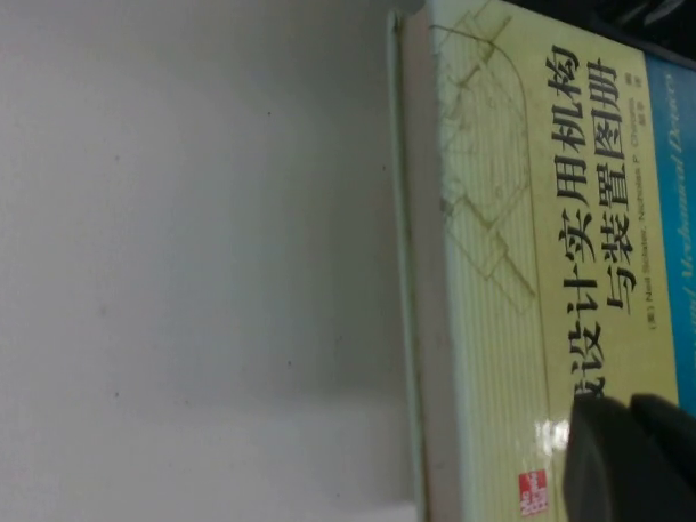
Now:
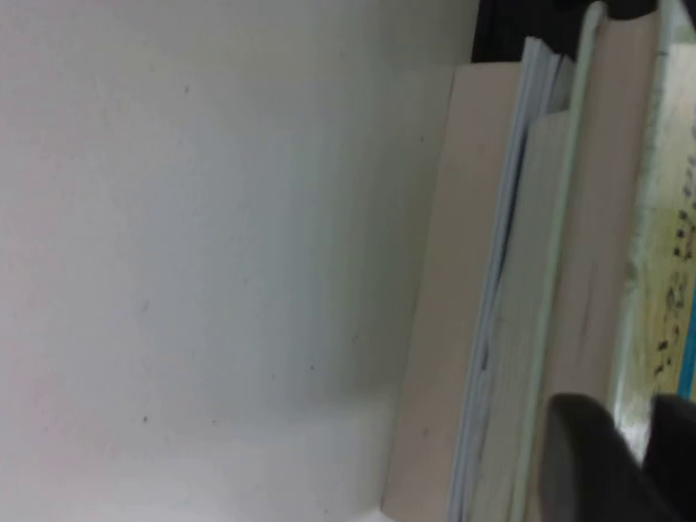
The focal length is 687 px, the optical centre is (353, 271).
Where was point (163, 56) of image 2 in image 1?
[100, 139]
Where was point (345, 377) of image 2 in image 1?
[330, 372]
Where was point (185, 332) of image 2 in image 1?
[146, 330]
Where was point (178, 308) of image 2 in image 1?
[136, 312]
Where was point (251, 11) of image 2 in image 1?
[176, 99]
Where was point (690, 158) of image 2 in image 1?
[550, 108]
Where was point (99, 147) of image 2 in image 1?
[53, 203]
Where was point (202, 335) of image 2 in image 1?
[163, 332]
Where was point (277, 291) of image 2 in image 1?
[236, 299]
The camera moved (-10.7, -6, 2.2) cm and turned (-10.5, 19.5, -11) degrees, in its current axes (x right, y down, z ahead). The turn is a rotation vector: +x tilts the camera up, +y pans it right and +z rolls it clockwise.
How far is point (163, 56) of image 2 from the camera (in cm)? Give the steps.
Match in image 1: (100, 139)
Lens distortion: small
Without the rotation = (100, 139) rotated by (10.5, -19.5, 11) degrees = (-192, -132)
Shift in x = -192 − 163 = -355 px
Pixels from centre = -192 − 353 = -545 px
Depth = (focal length × move right − pixels from centre × move ahead) / shift = (687 × (-10.7) − (-545) × 2.2) / (-355) = (-7350.9 − (-1199)) / (-355) = -6151.9 / (-355) = 17.3 cm
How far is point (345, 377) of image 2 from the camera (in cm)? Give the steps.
Match in image 1: (330, 372)
Lens distortion: small
Without the rotation = (330, 372) rotated by (10.5, -19.5, 11) degrees = (78, 217)
Shift in x = 78 − 345 = -267 px
Pixels from centre = 78 − 353 = -275 px
Depth = (focal length × move right − pixels from centre × move ahead) / shift = (687 × (-10.7) − (-275) × 2.2) / (-267) = (-7350.9 − (-605)) / (-267) = -6745.9 / (-267) = 25.3 cm
